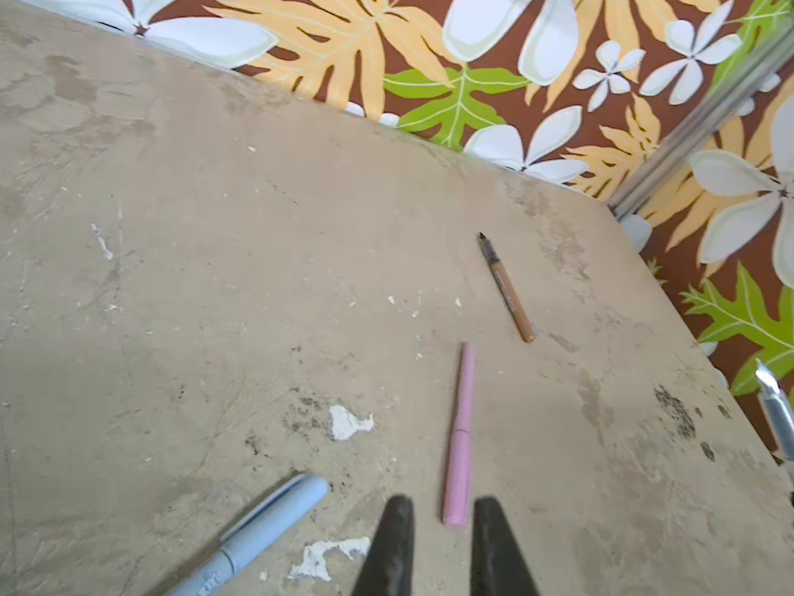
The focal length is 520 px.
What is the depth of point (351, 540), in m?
0.275
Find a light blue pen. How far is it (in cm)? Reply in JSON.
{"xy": [296, 497], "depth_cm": 26.2}
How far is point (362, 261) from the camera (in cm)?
41.9
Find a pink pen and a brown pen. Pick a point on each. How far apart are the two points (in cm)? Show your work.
Pink pen: pixel (456, 481), depth ≈ 32.4 cm
Brown pen: pixel (493, 261), depth ≈ 51.8 cm
Offset in the image plane ≈ 12.5 cm
Depth offset = 51.8 - 32.4 = 19.4 cm
Total distance = sqrt(offset in the image plane^2 + depth offset^2) = sqrt(12.5^2 + 19.4^2) = 23.1 cm
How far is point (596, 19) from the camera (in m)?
0.625
